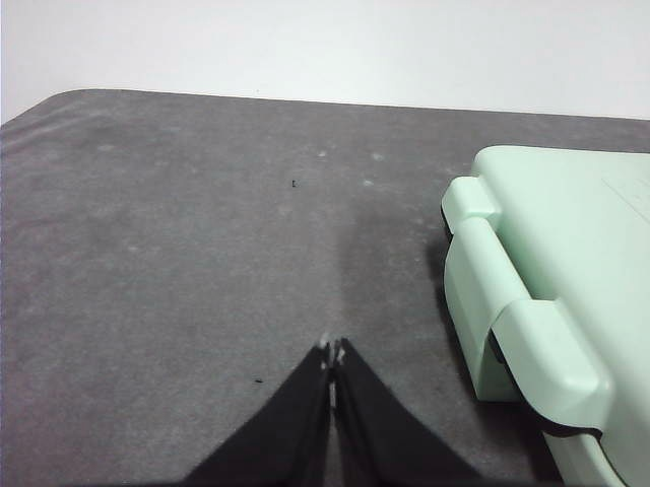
<question>Is the spot at (613,70) set back farther from the camera than the spot at (76,448)?</question>
<answer>Yes.</answer>
<question>How far would I have to move to get from the spot at (520,19) to the spot at (330,160) in a straight line, in inches?</question>
<answer>Approx. 13.5 in.</answer>
<question>If I drew a straight line from the spot at (449,306) to the spot at (78,207), how long would it be, in inches?</question>
<answer>Approx. 12.3 in.</answer>
<question>What's the distance to the spot at (330,160) from the camera position, in inches?</question>
<answer>Approx. 20.0 in.</answer>
<question>Where along the depth axis is the spot at (78,207), counting from the camera, in inches?</question>
<answer>Approx. 15.4 in.</answer>
